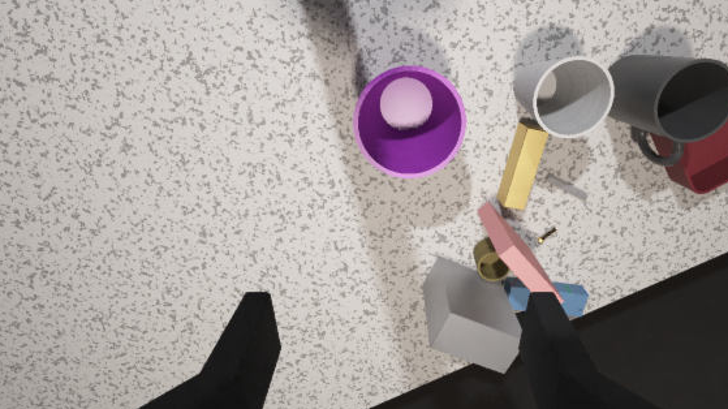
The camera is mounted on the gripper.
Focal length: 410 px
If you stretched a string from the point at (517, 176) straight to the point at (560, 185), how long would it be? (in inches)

~2.8 in

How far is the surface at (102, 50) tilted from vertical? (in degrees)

~90 deg

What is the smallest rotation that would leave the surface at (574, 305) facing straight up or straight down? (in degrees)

~0 deg

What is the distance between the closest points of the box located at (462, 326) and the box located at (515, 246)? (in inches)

~1.7 in

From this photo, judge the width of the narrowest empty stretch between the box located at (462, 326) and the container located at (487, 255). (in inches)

~0.4 in

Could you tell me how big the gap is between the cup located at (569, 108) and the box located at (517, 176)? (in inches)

~0.5 in

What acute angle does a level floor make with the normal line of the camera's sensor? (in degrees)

~68 deg

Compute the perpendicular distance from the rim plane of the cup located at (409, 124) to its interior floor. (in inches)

~4.8 in

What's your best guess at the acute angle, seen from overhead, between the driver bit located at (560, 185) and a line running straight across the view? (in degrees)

~25 deg

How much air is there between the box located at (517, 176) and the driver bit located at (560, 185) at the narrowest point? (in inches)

~1.0 in

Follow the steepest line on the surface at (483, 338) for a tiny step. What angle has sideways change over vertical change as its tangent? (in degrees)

~90 deg

